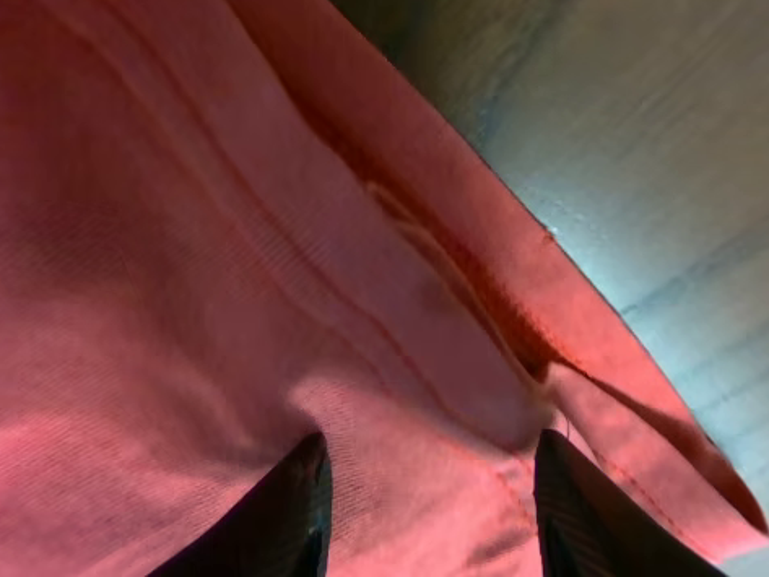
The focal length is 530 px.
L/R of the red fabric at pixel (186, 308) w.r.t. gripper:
left
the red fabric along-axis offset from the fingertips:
0.007 metres
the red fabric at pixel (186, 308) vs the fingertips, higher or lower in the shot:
higher
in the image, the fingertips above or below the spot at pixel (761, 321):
below
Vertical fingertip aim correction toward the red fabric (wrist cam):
up
